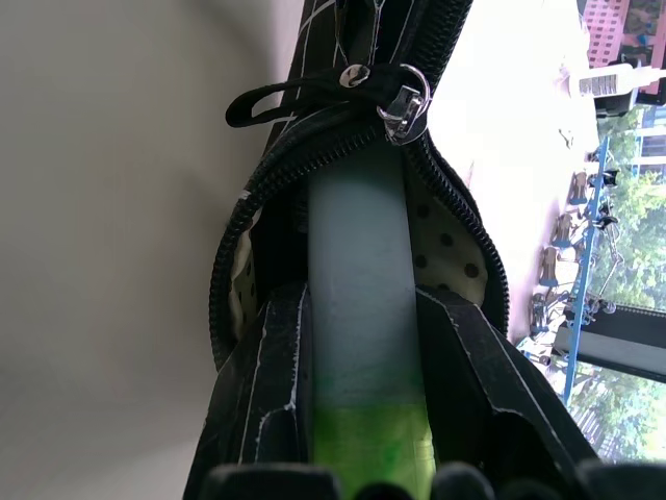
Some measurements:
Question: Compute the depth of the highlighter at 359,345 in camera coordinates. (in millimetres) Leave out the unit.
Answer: 83

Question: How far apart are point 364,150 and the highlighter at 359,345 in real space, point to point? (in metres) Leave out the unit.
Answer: 0.043

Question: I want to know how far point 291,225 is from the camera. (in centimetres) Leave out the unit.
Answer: 9.9

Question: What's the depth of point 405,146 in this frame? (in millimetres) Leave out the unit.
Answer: 90

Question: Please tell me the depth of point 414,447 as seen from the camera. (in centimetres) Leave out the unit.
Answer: 8.0

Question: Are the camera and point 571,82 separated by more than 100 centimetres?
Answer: No

